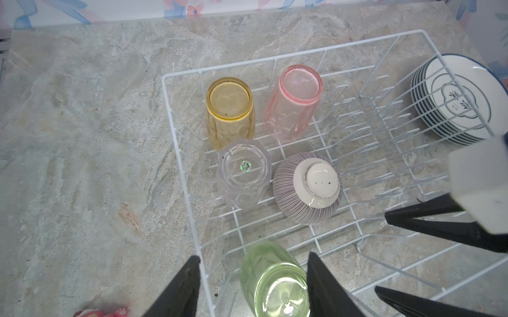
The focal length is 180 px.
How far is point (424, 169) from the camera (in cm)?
36.6
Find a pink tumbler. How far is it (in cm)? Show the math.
Pixel: (293, 101)
Edge pixels: (272, 93), (313, 113)
Size in pixels = sqrt((313 - 272)^2 + (113 - 93)^2) = 46 px
Physical size ≈ 6.7 cm
Depth = focal length * physical size / size in pixels = 180 * 6.7 / 46 = 26.2 cm
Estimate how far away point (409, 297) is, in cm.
12.9
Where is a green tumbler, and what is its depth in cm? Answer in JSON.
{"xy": [272, 274], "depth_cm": 17.9}
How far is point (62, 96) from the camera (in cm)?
32.8
